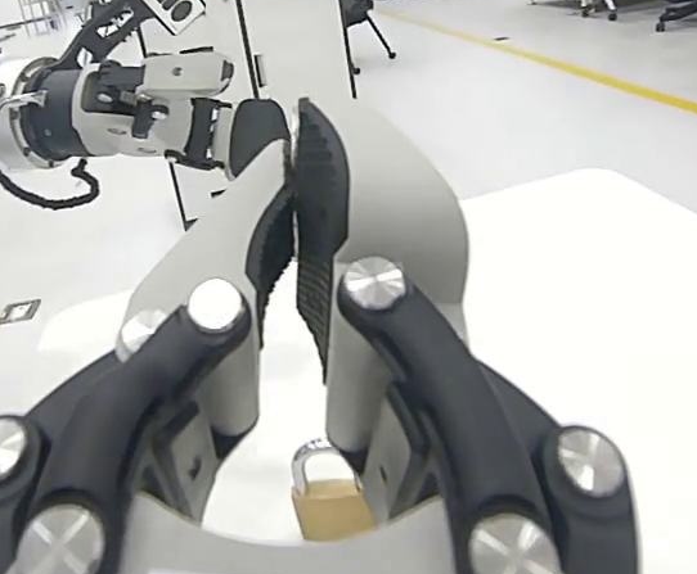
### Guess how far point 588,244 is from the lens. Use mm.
Roughly 542 millimetres.

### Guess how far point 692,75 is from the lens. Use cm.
Roughly 314.1 centimetres.

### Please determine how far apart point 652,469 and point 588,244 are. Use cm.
Roughly 23.1 centimetres.

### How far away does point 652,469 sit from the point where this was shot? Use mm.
Roughly 355 millimetres.

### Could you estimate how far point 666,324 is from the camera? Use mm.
Roughly 445 millimetres.

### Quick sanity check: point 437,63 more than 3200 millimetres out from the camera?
Yep.

